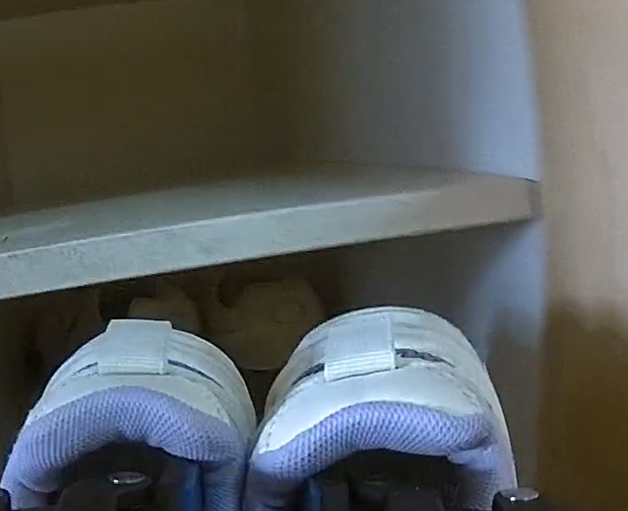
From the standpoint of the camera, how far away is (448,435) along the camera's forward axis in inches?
3.99

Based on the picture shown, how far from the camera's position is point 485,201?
23.3 centimetres

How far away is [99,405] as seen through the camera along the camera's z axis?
0.099 m

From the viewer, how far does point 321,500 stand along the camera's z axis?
92mm

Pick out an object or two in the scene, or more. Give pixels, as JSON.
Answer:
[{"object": "bare white shelf", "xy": [172, 239]}]
